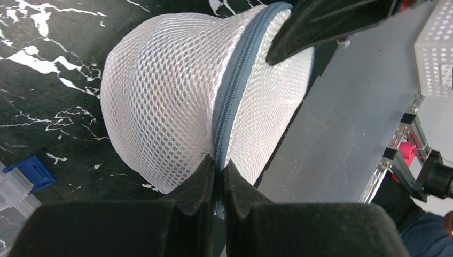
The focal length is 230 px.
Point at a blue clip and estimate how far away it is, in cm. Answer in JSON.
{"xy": [30, 166], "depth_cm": 17.6}
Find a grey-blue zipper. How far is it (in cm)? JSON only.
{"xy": [238, 70], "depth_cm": 11.1}
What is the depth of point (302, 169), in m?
0.423
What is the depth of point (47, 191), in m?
0.210
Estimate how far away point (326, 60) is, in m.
0.380
